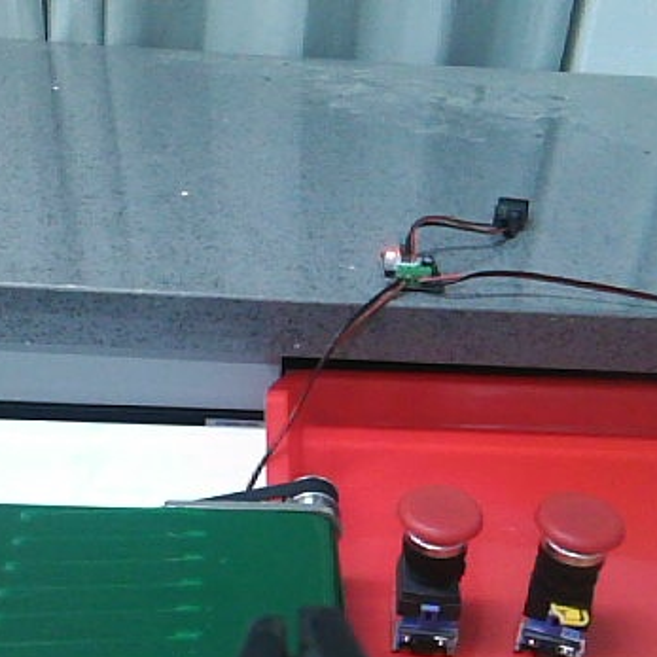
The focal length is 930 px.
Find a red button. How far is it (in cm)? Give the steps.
Position in the image: (438, 515)
Edge pixels: (400, 515), (481, 515)
Size in pixels = 481 - 400 = 81 px
Real size ≈ 3.6 cm
Distance = focal length × real size / size in pixels = 930 × 3.6 / 81 = 41.3 cm
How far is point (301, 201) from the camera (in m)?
0.677
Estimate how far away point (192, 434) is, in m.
0.593
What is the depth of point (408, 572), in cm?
42.8
